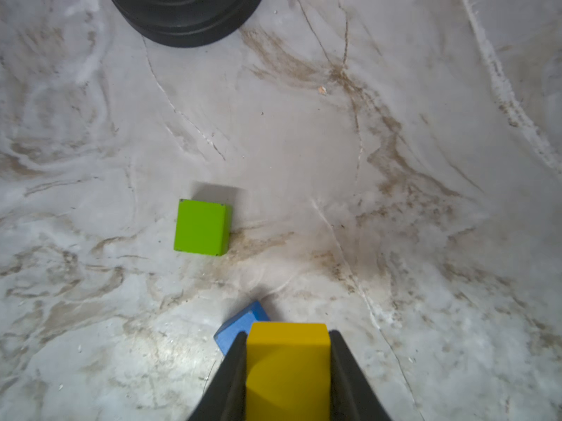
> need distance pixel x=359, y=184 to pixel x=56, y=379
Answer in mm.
237 millimetres
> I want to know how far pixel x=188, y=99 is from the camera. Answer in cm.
16.1 centimetres
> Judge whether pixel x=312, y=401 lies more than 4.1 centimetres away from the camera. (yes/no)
Yes
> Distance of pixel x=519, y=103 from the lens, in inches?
5.6 inches
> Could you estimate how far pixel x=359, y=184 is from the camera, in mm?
151 millimetres
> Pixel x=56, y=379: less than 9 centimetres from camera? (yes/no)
No
